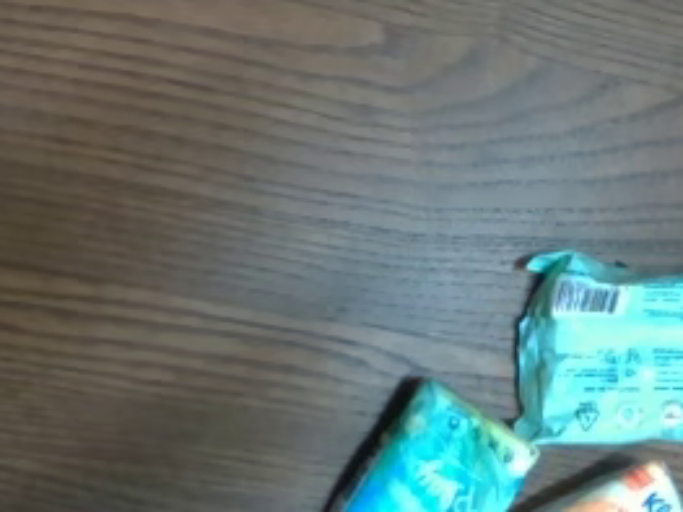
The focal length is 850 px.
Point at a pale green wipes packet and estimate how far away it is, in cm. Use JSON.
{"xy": [666, 357], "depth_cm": 33.1}
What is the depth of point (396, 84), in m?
0.342
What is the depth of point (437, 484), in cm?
31.2
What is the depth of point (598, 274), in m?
0.334
